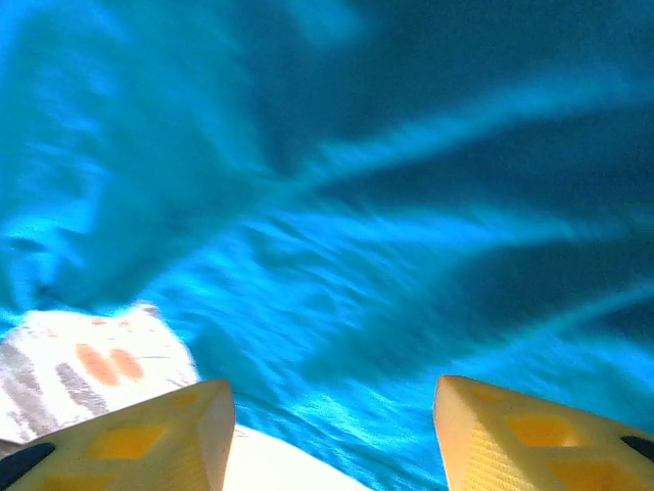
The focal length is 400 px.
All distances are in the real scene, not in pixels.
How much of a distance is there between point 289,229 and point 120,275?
0.105m

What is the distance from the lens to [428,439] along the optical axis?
146 millimetres

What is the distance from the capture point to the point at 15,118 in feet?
0.539

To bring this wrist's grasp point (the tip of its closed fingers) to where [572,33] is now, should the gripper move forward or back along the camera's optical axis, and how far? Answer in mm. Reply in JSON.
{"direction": "back", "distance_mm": 18}

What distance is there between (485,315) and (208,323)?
0.379ft

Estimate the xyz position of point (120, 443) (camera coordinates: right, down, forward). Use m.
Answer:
(-0.038, 0.035, 0.070)

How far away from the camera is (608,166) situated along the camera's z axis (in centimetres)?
8.2

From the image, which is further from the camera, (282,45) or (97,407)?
(97,407)

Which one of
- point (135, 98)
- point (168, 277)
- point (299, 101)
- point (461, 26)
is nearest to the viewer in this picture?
point (461, 26)

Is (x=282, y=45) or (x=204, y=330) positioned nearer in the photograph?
(x=282, y=45)

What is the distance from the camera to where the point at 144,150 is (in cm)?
13.9

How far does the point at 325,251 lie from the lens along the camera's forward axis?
0.413ft

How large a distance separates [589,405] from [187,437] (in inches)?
4.20

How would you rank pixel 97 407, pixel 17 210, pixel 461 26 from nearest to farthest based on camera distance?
1. pixel 461 26
2. pixel 17 210
3. pixel 97 407

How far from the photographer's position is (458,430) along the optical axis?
0.259 ft

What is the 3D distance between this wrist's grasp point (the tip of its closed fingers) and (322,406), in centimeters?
7.9

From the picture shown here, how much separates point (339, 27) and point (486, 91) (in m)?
0.037

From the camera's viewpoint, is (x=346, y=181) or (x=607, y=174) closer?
(x=607, y=174)

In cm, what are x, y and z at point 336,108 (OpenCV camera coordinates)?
(0.2, -3.5, 10.2)

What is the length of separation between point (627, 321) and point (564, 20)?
0.228 feet

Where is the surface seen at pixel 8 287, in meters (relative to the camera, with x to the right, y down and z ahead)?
(-0.191, 0.025, 0.234)

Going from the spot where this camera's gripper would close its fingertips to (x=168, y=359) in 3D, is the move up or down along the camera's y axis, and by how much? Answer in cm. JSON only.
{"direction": "down", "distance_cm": 2.5}

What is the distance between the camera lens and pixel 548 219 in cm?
9.2

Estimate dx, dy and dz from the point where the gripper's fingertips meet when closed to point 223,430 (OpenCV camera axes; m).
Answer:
(-0.024, 0.004, -0.007)

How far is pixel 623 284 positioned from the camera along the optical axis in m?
0.091

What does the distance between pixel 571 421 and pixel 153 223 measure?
147 millimetres

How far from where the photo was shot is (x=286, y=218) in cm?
12.6
